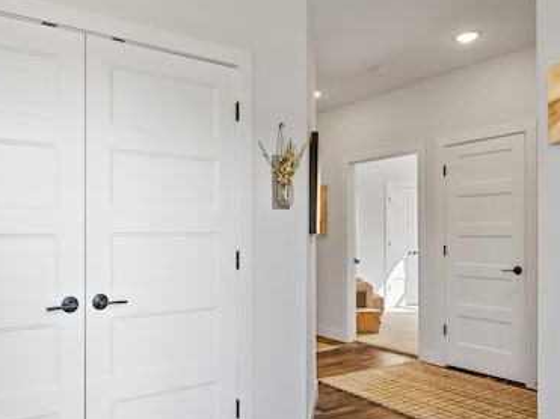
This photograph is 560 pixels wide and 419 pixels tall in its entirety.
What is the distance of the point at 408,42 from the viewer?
168 inches

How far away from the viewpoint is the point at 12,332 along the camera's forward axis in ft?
6.09

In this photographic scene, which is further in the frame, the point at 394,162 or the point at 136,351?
the point at 394,162

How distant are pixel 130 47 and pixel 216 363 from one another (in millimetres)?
1533

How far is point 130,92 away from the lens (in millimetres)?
2221

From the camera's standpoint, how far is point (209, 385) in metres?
2.40

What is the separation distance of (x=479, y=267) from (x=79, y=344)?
12.2 ft

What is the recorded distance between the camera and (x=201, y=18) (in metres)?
2.45

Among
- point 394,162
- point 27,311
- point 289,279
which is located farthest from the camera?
point 394,162

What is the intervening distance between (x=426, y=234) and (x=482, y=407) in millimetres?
1850

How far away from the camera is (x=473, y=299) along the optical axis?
474cm

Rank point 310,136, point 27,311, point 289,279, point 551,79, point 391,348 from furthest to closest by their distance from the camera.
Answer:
1. point 391,348
2. point 310,136
3. point 289,279
4. point 551,79
5. point 27,311

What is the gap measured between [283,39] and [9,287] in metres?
1.83

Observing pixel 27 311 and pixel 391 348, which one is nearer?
pixel 27 311

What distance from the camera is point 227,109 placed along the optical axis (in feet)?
8.28

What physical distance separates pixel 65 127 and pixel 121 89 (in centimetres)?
31

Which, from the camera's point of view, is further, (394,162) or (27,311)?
(394,162)

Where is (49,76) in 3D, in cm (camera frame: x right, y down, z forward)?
(-94, -54, 200)

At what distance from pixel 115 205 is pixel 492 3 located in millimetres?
2908

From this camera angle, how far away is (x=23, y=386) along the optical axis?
6.14ft

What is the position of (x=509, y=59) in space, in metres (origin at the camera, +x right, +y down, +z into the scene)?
(1.88, -1.24, 4.56)

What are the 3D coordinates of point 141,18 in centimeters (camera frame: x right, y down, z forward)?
(-62, -85, 225)

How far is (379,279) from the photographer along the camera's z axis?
29.4ft
